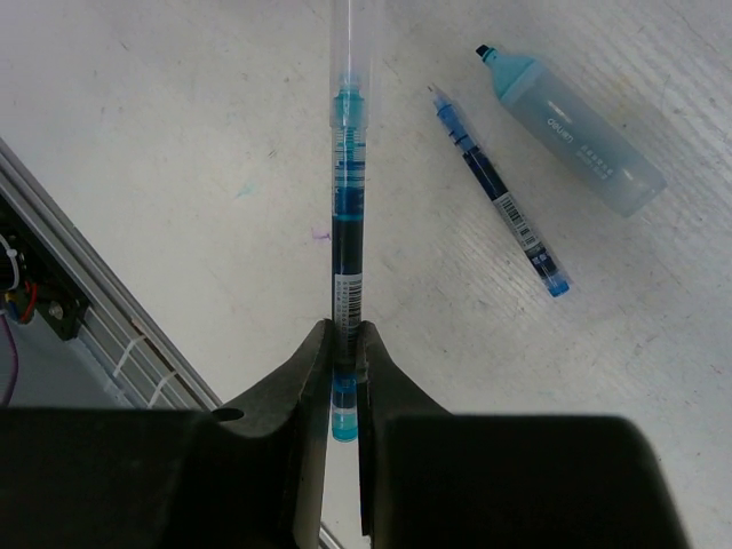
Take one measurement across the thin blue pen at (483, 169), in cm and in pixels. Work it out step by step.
Real size ≈ 12.3 cm
Edges: (432, 88), (562, 293)
Size in pixels = √((562 - 432)² + (293 - 88)²) = 243 px
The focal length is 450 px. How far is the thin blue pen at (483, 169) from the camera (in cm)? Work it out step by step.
Distance from the camera = focal length · real size / size in pixels = 450 · 12.3 / 243 = 22.8 cm
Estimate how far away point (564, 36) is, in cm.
19.6
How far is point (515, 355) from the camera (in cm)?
25.1
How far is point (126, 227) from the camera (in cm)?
37.3
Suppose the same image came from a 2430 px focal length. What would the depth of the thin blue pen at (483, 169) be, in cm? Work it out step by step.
Distance from the camera = focal length · real size / size in pixels = 2430 · 12.3 / 243 = 123.0 cm
